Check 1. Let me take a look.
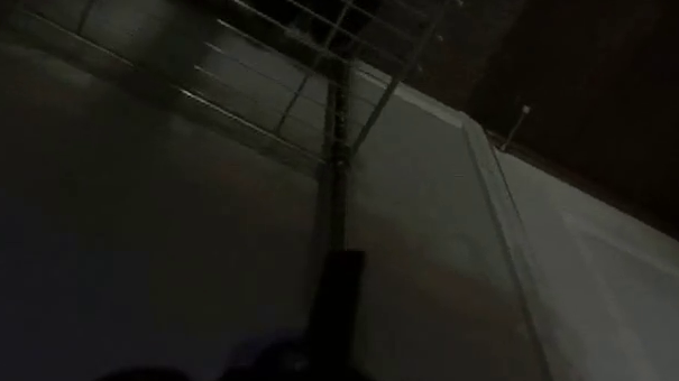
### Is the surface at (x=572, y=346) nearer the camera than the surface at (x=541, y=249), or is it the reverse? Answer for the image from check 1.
surface at (x=572, y=346)

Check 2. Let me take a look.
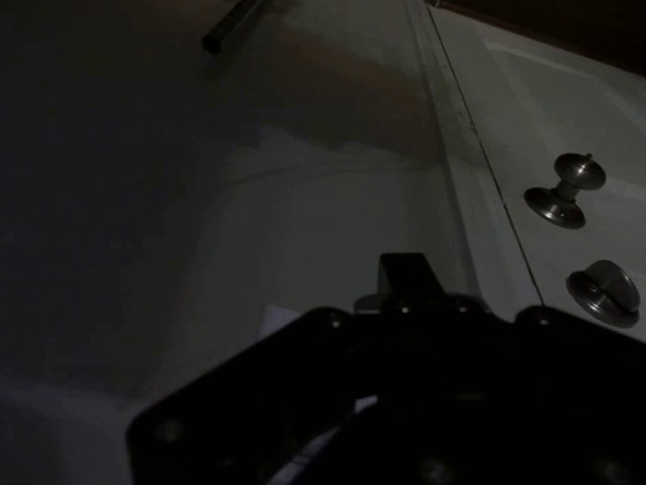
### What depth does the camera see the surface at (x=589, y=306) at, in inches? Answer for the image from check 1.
45.9

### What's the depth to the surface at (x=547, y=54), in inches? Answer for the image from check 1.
65.2

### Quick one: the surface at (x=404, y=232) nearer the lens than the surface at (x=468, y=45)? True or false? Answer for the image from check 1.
True

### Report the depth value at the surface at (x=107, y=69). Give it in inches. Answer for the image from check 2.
19.9

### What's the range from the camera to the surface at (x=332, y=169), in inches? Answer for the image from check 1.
42.3

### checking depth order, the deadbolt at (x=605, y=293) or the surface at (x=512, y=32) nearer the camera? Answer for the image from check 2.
deadbolt at (x=605, y=293)

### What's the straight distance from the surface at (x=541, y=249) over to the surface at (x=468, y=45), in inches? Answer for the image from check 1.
21.1

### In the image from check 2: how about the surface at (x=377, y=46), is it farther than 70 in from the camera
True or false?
False

